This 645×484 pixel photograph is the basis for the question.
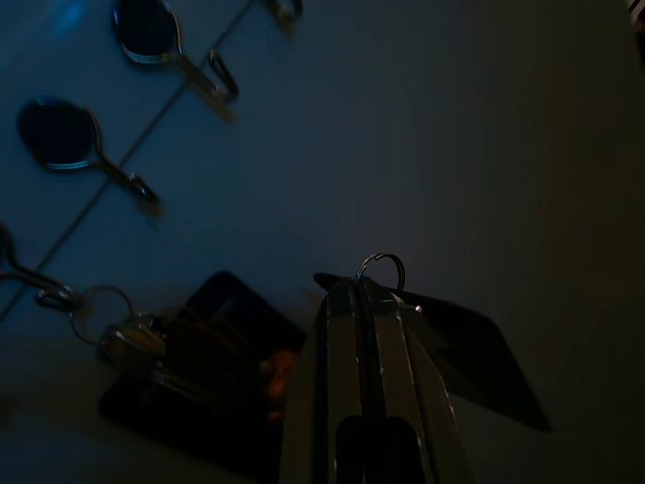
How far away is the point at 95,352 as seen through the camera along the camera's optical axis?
0.444ft

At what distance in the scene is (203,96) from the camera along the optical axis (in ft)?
0.45

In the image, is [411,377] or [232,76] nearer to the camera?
[411,377]

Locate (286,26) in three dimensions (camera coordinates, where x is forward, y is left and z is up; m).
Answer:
(0.148, 0.013, 0.079)

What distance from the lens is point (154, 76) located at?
12.9cm

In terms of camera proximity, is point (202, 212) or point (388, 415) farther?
point (202, 212)

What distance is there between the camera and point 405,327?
8.7 cm

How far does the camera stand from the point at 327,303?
9.7cm

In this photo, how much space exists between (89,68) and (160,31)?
0.03 m

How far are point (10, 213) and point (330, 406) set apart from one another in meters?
0.11

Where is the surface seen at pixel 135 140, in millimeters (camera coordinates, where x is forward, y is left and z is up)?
(130, 61, 33)

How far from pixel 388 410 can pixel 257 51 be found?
128 mm

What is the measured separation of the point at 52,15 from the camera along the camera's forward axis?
11.4cm

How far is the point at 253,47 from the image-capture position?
5.65 inches

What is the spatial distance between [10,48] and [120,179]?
0.04 meters

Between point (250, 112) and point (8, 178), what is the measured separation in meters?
0.08

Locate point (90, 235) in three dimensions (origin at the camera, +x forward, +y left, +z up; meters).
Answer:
(0.129, 0.075, 0.002)

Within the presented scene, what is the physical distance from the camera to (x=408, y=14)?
17.3cm

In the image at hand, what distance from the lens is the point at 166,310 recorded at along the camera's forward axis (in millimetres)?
145

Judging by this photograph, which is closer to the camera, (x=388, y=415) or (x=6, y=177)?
(x=388, y=415)

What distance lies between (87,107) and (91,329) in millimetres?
72
